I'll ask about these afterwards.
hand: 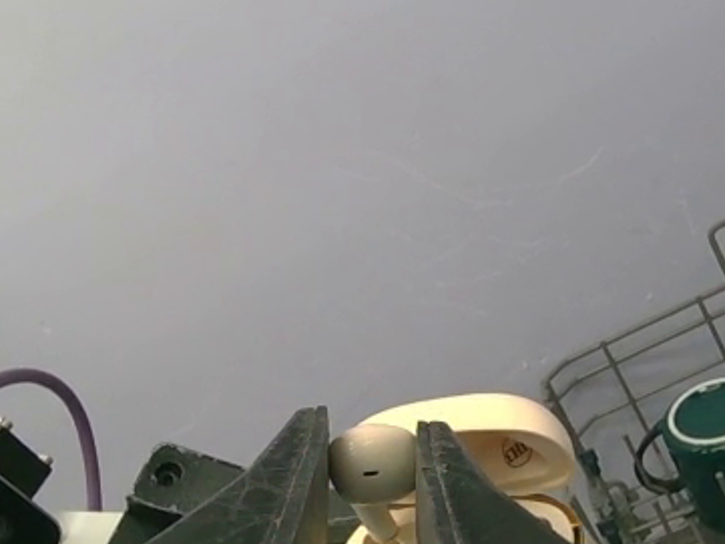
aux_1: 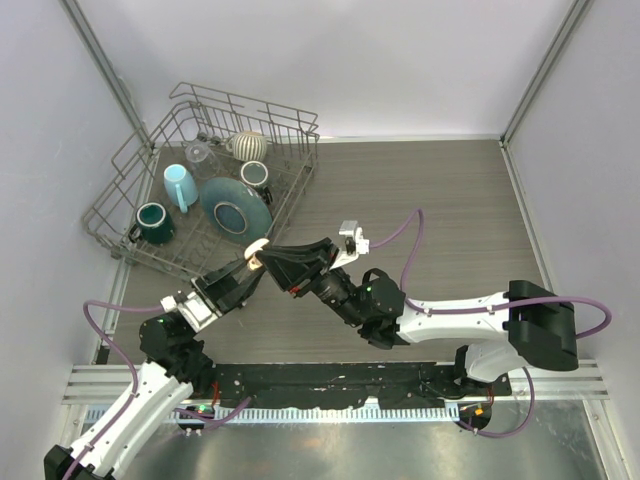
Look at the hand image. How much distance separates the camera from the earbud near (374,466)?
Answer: 138 mm
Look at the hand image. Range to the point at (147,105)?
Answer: 622 mm
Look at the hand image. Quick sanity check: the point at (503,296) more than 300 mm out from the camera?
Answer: yes
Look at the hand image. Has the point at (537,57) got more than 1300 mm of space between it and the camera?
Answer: no
